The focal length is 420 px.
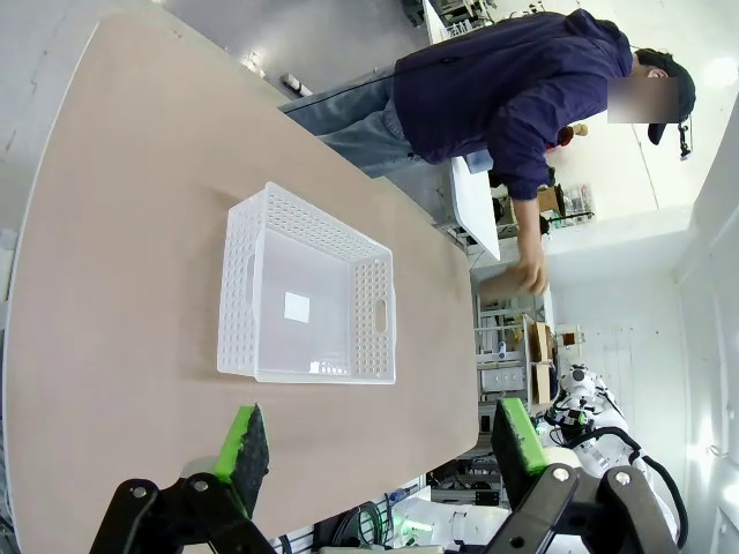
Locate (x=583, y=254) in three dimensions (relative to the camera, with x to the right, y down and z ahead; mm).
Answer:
(2243, -318, 3805)

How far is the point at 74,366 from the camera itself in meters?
0.312

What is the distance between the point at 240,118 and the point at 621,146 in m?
4.353

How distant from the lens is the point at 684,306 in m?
3.457

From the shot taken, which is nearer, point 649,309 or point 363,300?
point 363,300

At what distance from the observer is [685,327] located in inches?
135.20

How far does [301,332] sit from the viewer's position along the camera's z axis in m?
0.648

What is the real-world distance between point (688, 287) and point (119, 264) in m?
4.672

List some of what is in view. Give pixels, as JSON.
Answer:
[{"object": "basket", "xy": [372, 317]}, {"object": "cup", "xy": [505, 281]}]

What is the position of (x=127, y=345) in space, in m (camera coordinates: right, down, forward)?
(-0.231, 0.059, 0.370)

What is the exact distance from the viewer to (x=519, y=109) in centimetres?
83.1

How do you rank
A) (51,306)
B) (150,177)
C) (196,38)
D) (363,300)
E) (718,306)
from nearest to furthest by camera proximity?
(51,306)
(150,177)
(363,300)
(196,38)
(718,306)

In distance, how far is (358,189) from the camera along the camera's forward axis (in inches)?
36.97

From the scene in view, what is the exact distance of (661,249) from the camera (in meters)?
3.475

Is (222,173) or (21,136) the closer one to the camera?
(222,173)

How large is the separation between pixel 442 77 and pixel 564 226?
3.416 m

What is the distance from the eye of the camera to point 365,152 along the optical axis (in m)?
1.179

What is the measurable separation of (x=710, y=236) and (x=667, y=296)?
2.752ft
